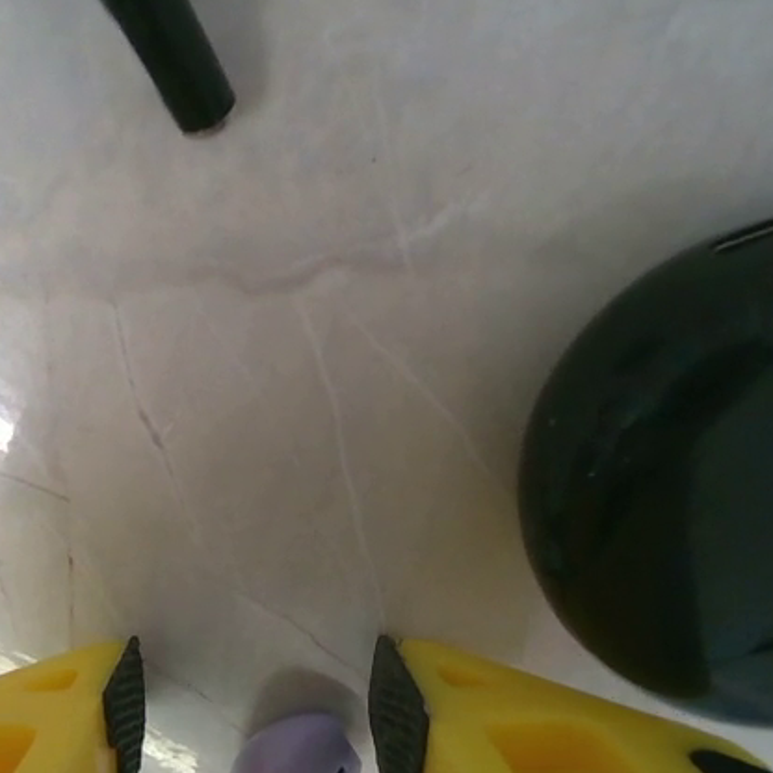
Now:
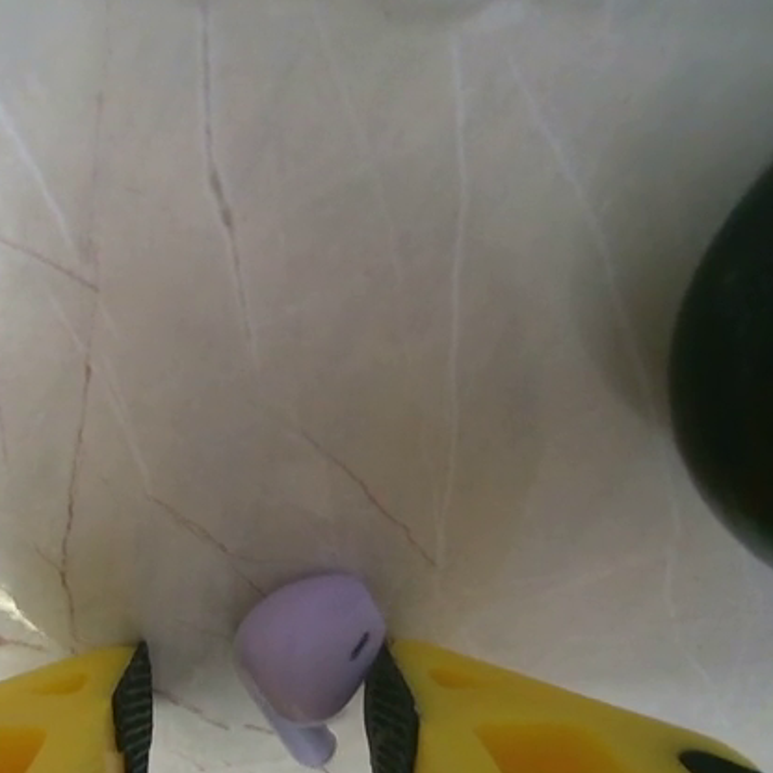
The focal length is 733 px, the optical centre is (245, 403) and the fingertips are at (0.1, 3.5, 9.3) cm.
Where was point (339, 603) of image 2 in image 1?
[308, 738]
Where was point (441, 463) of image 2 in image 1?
[370, 611]
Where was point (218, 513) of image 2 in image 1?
[194, 667]
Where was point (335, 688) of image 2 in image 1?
out of view
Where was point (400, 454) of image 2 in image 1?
[334, 606]
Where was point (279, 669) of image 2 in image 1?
out of view
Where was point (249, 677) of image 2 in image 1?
out of view
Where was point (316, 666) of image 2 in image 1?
out of view
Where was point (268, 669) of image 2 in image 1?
out of view
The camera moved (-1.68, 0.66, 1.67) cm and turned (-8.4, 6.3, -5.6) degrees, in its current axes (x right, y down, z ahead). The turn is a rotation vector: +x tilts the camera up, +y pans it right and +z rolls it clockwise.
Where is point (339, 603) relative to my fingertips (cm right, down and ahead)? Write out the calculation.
Same point in image 1: (308, 738)
Lens distortion: small
Without the rotation = (308, 738) rotated by (8.4, -6.3, 5.6) degrees = (200, 616)
Shift in x = 200 - 339 = -139 px
Pixels from centre = 200 - 245 = -45 px
Depth = (focal length * move right - pixels from centre * move ahead) / shift = (733 * (-1.68) - (-45) * 1.67) / (-139) = (-1231.44 - (-75.15)) / (-139) = -1156.29 / (-139) = 8.3 cm
Right of the camera = (x - centre x) * depth / focal length = (339 - 245) * 8.3 / 733 = 1.1 cm
Down from the camera = (y - centre y) * depth / focal length = (603 - 403) * 8.3 / 733 = 2.3 cm
Offset = (right, down, depth) - fingertips = (1.1, 2.3, 8.3) - (0.1, 3.5, 9.3) = (1.0, -1.2, -1.0) cm
Between the fingers? maybe
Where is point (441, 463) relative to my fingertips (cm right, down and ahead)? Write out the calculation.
Same point in image 1: (370, 611)
Lens distortion: small
Without the rotation = (370, 611) rotated by (8.4, -6.3, 5.6) degrees = (271, 504)
Shift in x = 271 - 441 = -170 px
Pixels from centre = 271 - 245 = 26 px
Depth = (focal length * move right - pixels from centre * move ahead) / shift = (733 * (-1.68) - 26 * 1.67) / (-170) = (-1231.44 - 43.42) / (-170) = -1274.86 / (-170) = 7.5 cm
Right of the camera = (x - centre x) * depth / focal length = (441 - 245) * 7.5 / 733 = 2.0 cm
Down from the camera = (y - centre y) * depth / focal length = (463 - 403) * 7.5 / 733 = 0.6 cm
Offset = (right, down, depth) - fingertips = (2.0, 0.6, 7.5) - (0.1, 3.5, 9.3) = (1.9, -2.9, -1.8) cm
Between the fingers? no
